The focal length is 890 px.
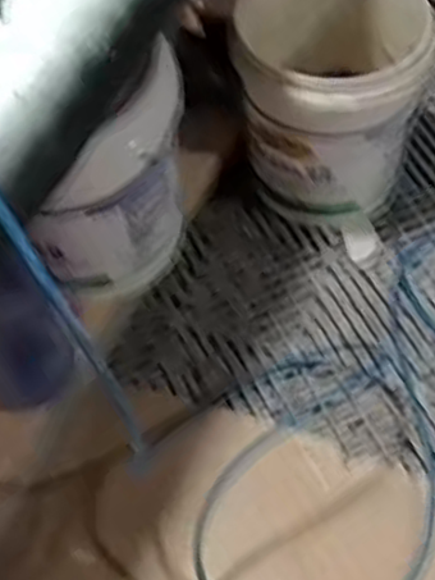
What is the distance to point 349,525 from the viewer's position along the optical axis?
122.5cm

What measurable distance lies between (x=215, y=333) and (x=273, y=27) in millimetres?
504

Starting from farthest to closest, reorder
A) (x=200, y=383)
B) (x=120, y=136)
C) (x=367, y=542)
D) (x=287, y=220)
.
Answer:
(x=287, y=220), (x=200, y=383), (x=367, y=542), (x=120, y=136)

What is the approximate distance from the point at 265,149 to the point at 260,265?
196 millimetres

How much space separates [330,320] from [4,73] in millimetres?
787

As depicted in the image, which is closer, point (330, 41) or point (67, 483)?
point (67, 483)

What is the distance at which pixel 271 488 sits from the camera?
1.247 meters

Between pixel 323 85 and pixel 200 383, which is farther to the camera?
pixel 200 383

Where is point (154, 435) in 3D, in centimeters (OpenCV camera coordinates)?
(-9.0, 20.8, 130.6)

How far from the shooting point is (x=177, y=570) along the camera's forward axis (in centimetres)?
119.0

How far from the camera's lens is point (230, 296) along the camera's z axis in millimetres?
1456

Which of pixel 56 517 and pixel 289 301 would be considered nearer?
pixel 56 517

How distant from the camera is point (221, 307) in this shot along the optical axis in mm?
1441

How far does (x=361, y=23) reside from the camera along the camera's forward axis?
4.722ft

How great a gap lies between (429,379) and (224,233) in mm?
420

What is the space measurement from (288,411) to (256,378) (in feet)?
0.238

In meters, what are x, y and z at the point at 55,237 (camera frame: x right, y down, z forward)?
(-0.208, -0.069, 1.168)

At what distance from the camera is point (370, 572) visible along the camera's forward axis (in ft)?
3.910

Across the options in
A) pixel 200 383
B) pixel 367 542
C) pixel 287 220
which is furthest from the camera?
pixel 287 220

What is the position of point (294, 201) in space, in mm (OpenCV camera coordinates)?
(130, -149, 1487)

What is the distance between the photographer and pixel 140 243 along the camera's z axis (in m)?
1.208

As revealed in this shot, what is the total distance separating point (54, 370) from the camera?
115.2cm

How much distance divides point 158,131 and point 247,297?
16.83 inches
